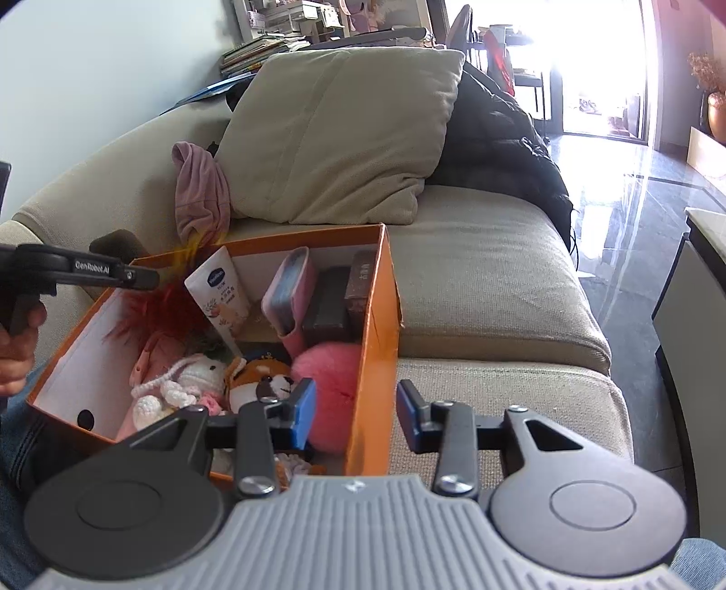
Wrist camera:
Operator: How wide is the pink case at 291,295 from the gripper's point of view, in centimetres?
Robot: 3.6 cm.
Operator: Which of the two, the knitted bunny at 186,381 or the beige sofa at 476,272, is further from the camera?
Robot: The beige sofa.
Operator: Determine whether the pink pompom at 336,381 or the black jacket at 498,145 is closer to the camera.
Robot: The pink pompom.
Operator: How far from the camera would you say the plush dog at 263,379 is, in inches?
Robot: 9.4 in.
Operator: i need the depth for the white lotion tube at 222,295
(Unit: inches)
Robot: 11.9 in.
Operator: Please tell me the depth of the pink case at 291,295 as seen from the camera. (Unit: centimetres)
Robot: 24.5 cm.
